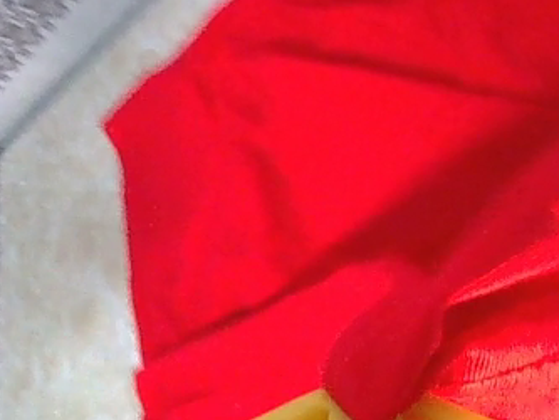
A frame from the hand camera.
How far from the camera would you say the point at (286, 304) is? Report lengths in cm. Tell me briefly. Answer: I'd say 42.9cm.
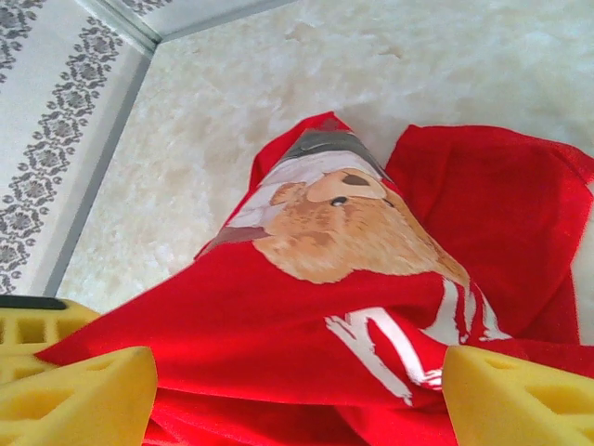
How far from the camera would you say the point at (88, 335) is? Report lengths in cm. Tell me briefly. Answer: I'd say 11.3cm.
